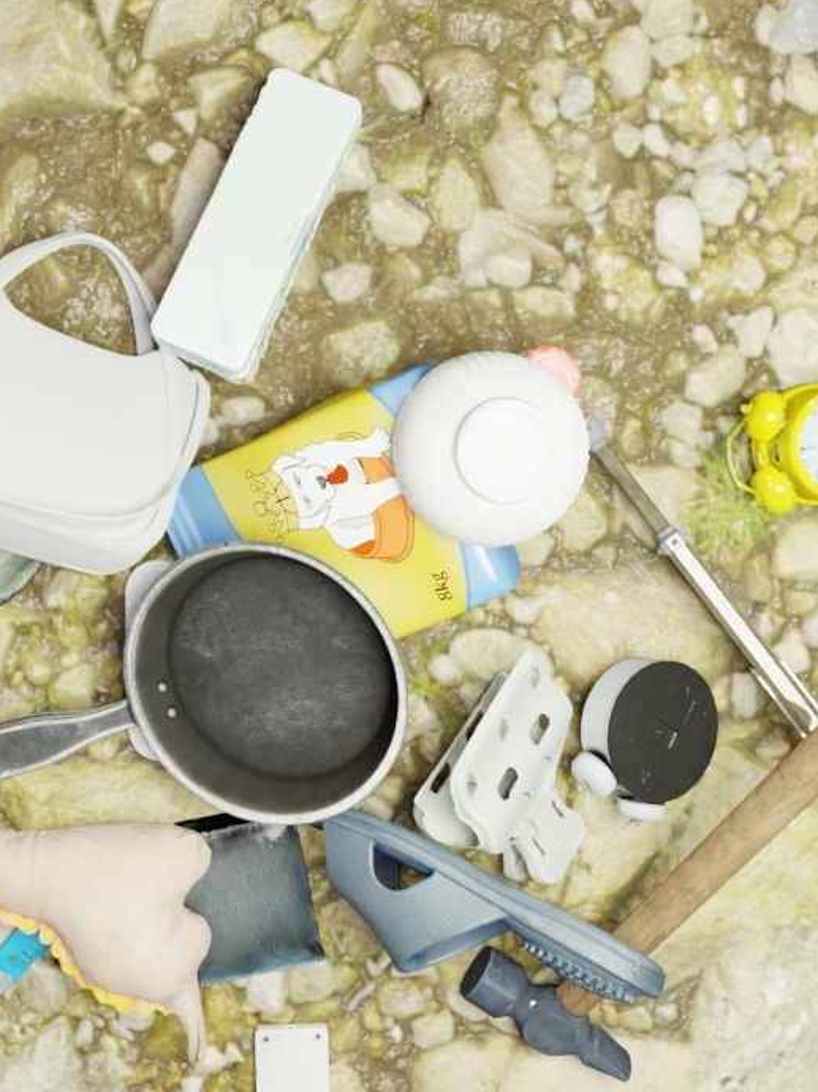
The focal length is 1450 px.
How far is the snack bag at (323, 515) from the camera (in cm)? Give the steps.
Edges: (181, 482), (433, 367)
Actual size: about 18.0 cm
Apparent size = sqrt((433 - 181)^2 + (482 - 367)^2) = 277 px
Distance from the camera = focal length * actual size / apparent size = 1450 * 18.0 / 277 = 94.2 cm
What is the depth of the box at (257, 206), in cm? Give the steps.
Edges: (318, 81), (195, 366)
Actual size: about 19.9 cm
Apparent size = sqrt((318 - 195)^2 + (366 - 81)^2) = 310 px
Distance from the camera = focal length * actual size / apparent size = 1450 * 19.9 / 310 = 93.1 cm
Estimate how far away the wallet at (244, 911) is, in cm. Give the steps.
Edges: (224, 813), (259, 974)
Actual size: about 11.3 cm
Apparent size = sqrt((259 - 224)^2 + (974 - 813)^2) = 165 px
Distance from the camera = focal length * actual size / apparent size = 1450 * 11.3 / 165 = 99.3 cm
